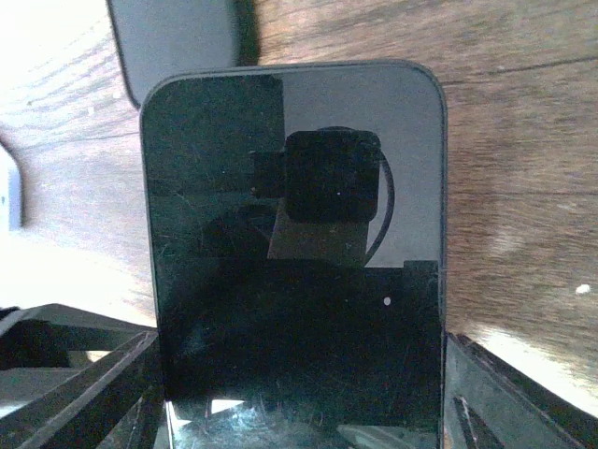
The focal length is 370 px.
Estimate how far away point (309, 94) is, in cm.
7.9
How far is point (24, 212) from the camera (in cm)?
33.0
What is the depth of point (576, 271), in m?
0.091
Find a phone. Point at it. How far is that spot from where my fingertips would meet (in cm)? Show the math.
Where the fingertips would meet: pixel (303, 356), depth ~ 9.5 cm
Phone: pixel (295, 178), depth ~ 8.2 cm
Forward = object depth - fingertip depth = 8.2 - 9.5 = -1.3 cm
Right of the fingertips ~ -0.2 cm
Down from the fingertips ~ -4.5 cm
Distance = sqrt(forward**2 + right**2 + down**2) = sqrt((-1.3)**2 + (-0.2)**2 + (-4.5)**2) = 4.7 cm
